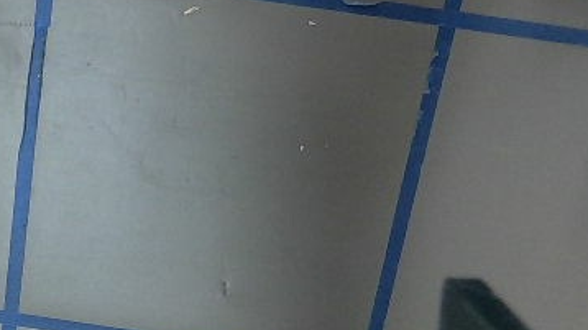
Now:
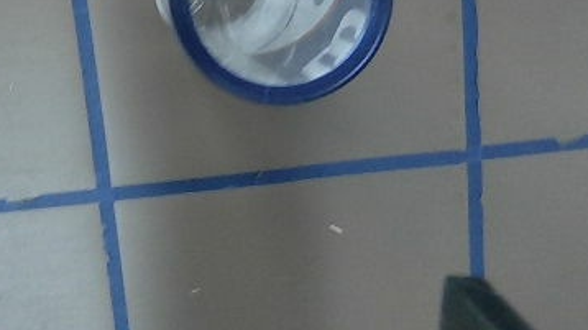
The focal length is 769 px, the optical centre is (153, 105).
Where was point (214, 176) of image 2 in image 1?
[570, 30]
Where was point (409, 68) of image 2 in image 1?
out of view
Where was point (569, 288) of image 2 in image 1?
out of view
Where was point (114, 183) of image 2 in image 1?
[462, 9]
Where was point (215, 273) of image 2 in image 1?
[532, 136]
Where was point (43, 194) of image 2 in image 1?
[384, 2]
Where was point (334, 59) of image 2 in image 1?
out of view
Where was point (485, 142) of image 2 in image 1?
out of view
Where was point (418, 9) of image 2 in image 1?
out of view
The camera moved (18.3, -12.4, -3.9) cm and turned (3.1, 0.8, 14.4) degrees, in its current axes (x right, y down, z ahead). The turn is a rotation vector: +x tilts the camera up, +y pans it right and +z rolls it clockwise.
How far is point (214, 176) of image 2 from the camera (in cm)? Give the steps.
In image 1: (570, 30)
Lens distortion: small
Without the rotation = (570, 30) rotated by (-3.1, -0.8, -14.4) degrees = (527, -27)
Shift in x = 527 - 214 = 313 px
Pixels from centre = 527 - 153 = 374 px
Depth = (focal length * move right - pixels from centre * move ahead) / shift = (769 * 18.3 - 374 * (-3.9)) / 313 = (14072.7 - (-1458.6)) / 313 = 15531.3 / 313 = 49.6 cm
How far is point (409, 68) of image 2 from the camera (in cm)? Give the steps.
In image 1: out of view, so can't triangulate
Depth by eye: about 48.3 cm
